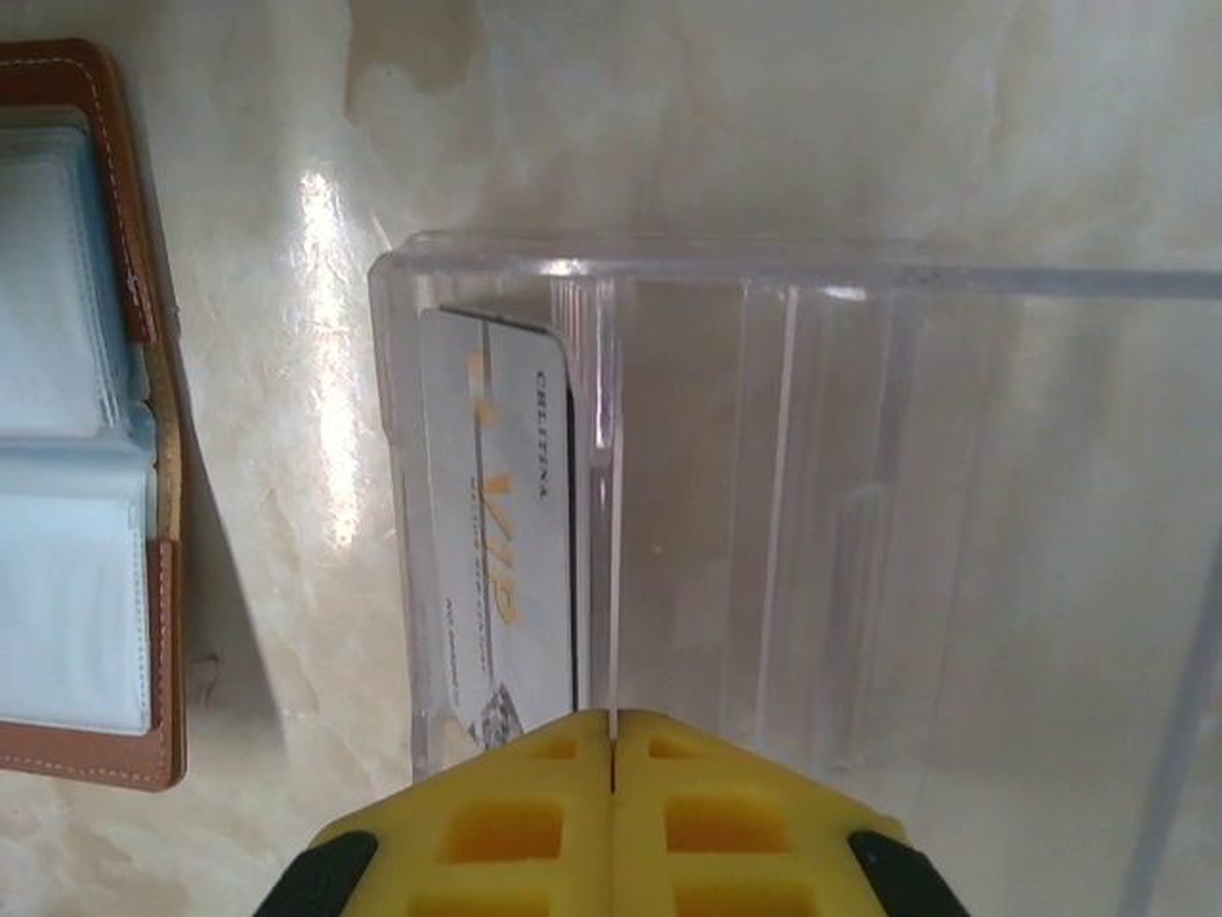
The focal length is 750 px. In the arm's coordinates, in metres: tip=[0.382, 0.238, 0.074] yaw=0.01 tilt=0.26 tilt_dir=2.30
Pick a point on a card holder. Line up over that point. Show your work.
Card holder: pixel (90, 453)
Where the gripper would land: (666, 561)
Error right in the picture ≈ -0.126 m
Error up in the picture ≈ 0.019 m
Picture right, in the arm's axes = (cos(yaw), sin(yaw)) = (cos(0.01), sin(0.01)) = (1.000, 0.010)
Picture up, in the arm's axes = (-sin(yaw), cos(yaw)) = (-0.010, 1.000)
Move = error right × picture right + error up × picture up = -0.126 × (1.000, 0.010) + 0.019 × (-0.010, 1.000) = (-0.126, 0.018) m
New position = tip + move = (0.382, 0.238) + (-0.126, 0.018) = (0.256, 0.256) m
Length of the move = √((-0.126)² + 0.018²) = 0.127 m
Lined up already (within 0.02 m)? 0.127 ≥ 0.02, so no
